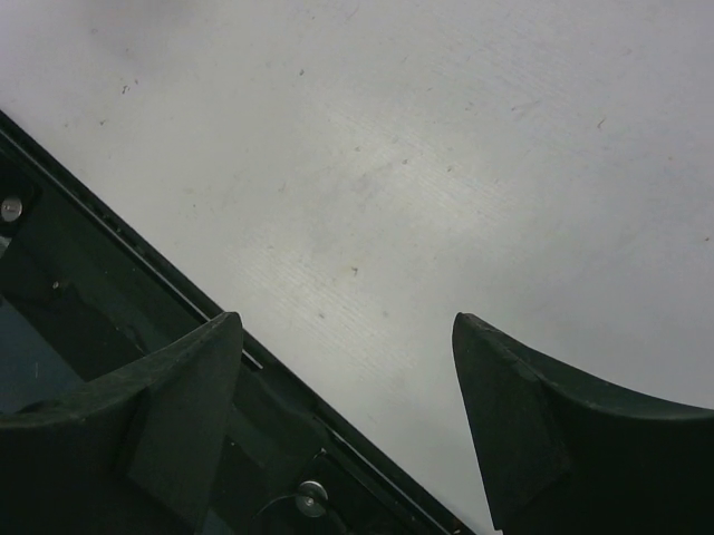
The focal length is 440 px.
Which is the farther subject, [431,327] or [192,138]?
[192,138]

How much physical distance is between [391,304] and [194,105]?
0.908ft

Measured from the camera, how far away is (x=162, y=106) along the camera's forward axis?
443 mm

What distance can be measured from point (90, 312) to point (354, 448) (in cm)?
30.4

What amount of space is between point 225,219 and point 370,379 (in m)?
0.201

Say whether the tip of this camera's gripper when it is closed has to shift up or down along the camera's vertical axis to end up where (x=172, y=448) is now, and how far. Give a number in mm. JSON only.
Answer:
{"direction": "down", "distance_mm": 19}

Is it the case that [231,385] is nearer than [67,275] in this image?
Yes

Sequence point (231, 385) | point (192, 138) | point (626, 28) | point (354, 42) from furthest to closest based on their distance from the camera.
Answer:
point (192, 138) > point (354, 42) > point (626, 28) > point (231, 385)

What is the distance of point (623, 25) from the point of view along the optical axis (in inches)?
13.12

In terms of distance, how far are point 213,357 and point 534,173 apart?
12.03 inches

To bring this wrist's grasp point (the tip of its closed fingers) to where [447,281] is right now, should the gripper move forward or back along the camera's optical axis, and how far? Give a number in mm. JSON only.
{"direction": "forward", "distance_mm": 209}

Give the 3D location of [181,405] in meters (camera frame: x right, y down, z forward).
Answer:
(-0.038, 0.030, 0.095)

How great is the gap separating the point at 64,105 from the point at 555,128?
501mm

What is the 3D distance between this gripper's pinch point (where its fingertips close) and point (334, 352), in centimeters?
23.9

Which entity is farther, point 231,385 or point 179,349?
point 231,385

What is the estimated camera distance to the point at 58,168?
0.476 metres

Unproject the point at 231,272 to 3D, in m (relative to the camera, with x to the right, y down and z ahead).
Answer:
(-0.115, 0.006, 0.412)

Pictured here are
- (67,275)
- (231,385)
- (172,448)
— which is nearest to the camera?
(172,448)

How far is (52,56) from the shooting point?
486 mm

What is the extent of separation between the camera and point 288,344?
0.393 metres

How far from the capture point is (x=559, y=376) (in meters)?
0.087

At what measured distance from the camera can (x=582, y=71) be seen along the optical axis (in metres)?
0.339

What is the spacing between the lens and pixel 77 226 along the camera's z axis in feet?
1.521

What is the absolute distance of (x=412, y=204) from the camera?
1.212 feet

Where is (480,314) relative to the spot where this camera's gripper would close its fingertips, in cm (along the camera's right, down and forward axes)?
(10.3, 2.0, 20.1)

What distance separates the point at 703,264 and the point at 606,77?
6.17 inches

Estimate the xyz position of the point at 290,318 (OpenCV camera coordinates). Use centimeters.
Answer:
(-5.7, 4.7, 39.4)
